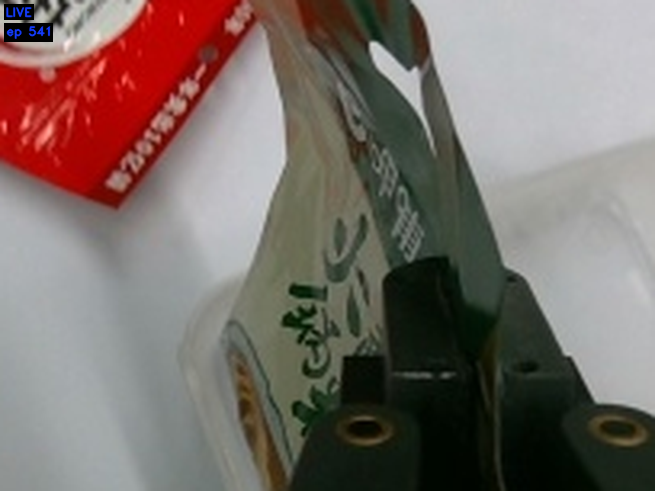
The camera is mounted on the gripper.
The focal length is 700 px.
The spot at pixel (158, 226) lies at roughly 27.2 centimeters from the camera.
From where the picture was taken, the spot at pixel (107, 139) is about 26.0 centimeters away.
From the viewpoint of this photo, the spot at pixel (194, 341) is 25.9 centimeters away.
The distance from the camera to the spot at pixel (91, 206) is 26.7 centimeters.
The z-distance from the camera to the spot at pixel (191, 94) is 27.2 centimeters.
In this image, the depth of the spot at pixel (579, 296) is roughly 30.5 centimeters.
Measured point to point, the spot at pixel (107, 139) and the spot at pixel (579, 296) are 20.6 centimeters apart.
